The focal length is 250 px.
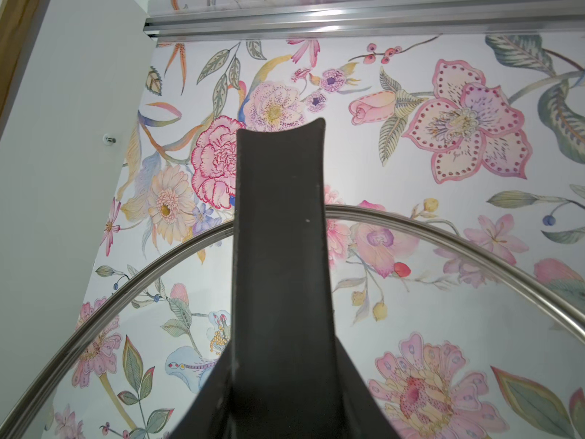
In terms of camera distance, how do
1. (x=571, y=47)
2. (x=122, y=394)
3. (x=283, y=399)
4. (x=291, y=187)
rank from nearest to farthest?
(x=283, y=399)
(x=291, y=187)
(x=571, y=47)
(x=122, y=394)

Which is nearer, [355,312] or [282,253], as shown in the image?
[282,253]

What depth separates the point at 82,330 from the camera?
14.1 cm

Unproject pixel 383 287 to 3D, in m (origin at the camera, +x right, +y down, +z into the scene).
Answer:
(0.127, 0.089, 0.355)

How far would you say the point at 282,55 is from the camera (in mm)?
445

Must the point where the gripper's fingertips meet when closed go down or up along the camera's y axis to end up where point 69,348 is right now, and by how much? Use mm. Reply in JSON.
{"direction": "down", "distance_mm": 20}

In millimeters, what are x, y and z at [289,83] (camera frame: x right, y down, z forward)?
(-6, -229, 435)

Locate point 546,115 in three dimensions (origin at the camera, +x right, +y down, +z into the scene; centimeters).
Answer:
(32.3, -12.4, 32.1)

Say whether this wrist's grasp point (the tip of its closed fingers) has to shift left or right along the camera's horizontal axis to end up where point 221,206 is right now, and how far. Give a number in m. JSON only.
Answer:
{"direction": "left", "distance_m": 0.130}

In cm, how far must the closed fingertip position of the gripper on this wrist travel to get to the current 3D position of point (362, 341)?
29.8

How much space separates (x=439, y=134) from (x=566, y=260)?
200 millimetres

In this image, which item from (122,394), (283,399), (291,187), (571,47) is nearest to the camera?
(283,399)

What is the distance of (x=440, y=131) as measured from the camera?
13.98 inches

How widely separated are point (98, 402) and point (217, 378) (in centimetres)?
61.2

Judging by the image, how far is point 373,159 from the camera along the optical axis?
0.379 m

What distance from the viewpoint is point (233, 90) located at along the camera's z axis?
1.545 ft

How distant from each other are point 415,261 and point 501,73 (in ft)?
0.868

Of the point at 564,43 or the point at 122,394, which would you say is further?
the point at 122,394

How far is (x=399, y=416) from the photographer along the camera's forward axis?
13.02 inches

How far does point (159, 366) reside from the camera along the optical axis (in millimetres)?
446

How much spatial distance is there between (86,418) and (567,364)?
772 mm

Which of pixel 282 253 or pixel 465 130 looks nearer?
pixel 282 253

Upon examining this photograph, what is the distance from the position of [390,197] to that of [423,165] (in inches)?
2.38

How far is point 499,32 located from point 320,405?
1.590 feet

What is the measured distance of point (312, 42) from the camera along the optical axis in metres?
0.429

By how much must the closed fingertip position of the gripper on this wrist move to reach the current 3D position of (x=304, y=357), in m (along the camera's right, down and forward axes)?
(0.007, -0.011, -0.025)

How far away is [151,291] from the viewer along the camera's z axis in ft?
1.554
